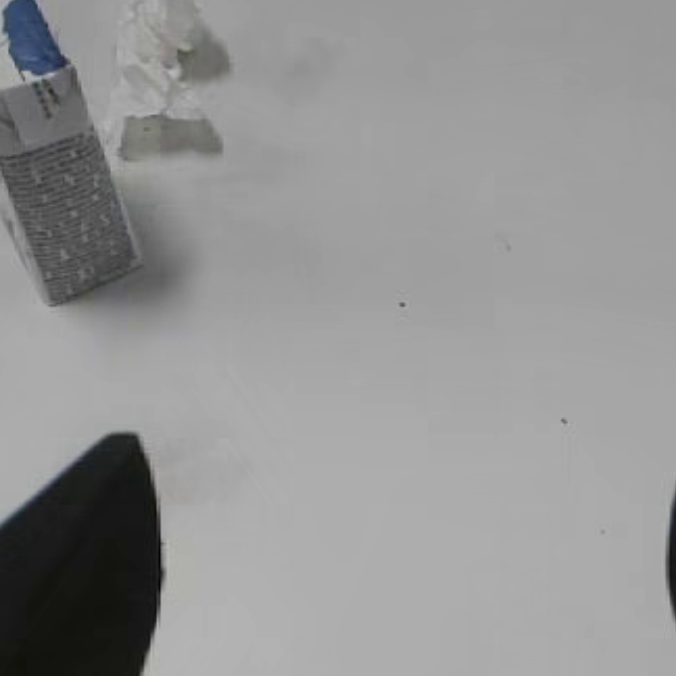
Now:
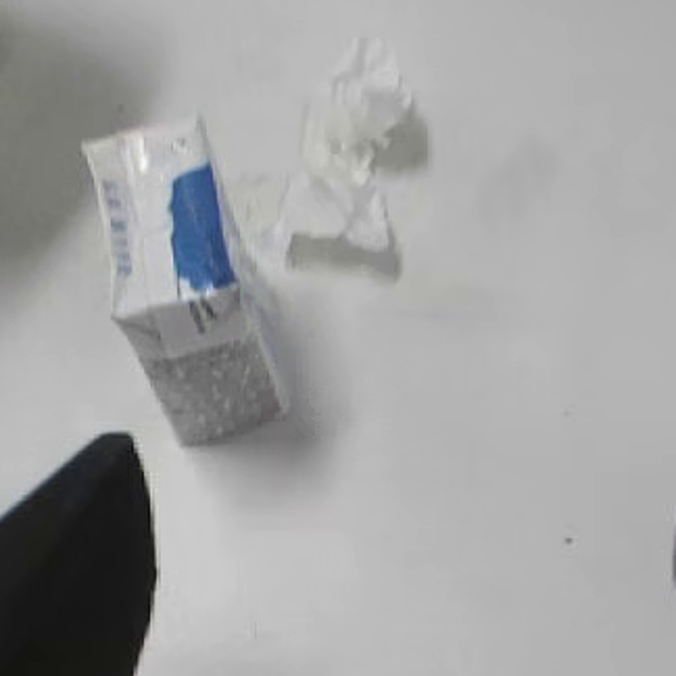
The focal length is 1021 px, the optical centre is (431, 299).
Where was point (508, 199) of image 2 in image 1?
[304, 84]
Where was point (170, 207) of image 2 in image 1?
[3, 29]
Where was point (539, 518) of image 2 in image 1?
[380, 292]
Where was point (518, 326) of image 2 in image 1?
[332, 167]
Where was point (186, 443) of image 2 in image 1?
[55, 300]
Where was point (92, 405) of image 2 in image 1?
out of view
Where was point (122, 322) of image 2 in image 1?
out of view
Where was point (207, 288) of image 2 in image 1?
[47, 72]
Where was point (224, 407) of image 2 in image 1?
[82, 235]
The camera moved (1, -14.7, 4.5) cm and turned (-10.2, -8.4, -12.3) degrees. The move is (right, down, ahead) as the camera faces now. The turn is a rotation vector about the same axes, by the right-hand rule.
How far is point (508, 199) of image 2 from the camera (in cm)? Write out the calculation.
Same point in image 1: (304, 84)
Lens distortion: small
With the camera's turn undone = (304, 84) rotated by (10.2, 8.4, 12.3) degrees = (522, -120)
Parallax in y = -120 - 199 = -319 px
Pixels from centre = -120 - 299 = -419 px
Depth = (focal length * move down - pixels from centre * move ahead) / parallax = (1021 * (-14.7) - (-419) * 4.5) / (-319) = (-15008.7 - (-1885.5)) / (-319) = -13123.2 / (-319) = 41.1 cm
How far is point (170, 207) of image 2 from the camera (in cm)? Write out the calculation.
Same point in image 1: (3, 29)
Lens distortion: small
With the camera's turn undone = (3, 29) rotated by (10.2, 8.4, 12.3) degrees = (233, -232)
Parallax in y = -232 - 207 = -439 px
Pixels from centre = -232 - 299 = -531 px
Depth = (focal length * move down - pixels from centre * move ahead) / parallax = (1021 * (-14.7) - (-531) * 4.5) / (-439) = (-15008.7 - (-2389.5)) / (-439) = -12619.2 / (-439) = 28.7 cm
